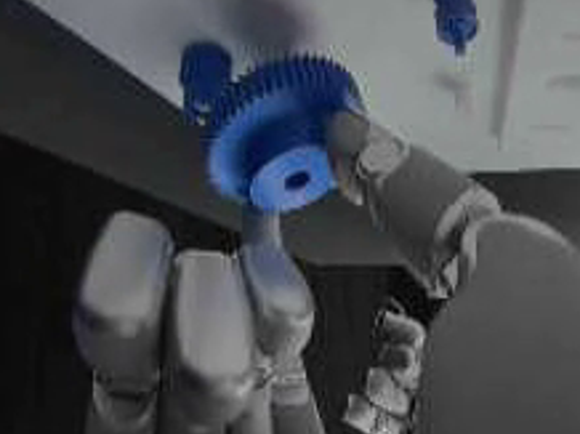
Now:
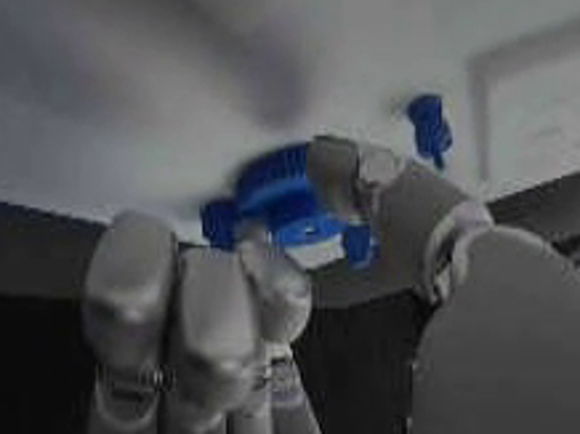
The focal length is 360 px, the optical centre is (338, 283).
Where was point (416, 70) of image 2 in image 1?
out of view
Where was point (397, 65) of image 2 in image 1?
out of view
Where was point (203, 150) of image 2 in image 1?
out of view
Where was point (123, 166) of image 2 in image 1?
out of view
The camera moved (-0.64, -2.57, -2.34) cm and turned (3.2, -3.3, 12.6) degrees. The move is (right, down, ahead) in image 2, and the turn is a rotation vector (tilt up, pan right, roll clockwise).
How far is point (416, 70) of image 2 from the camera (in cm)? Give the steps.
In image 1: out of view, so can't triangulate
Depth by eye: about 10.6 cm
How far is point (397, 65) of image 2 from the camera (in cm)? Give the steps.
In image 1: out of view, so can't triangulate
Depth by eye: about 10.2 cm
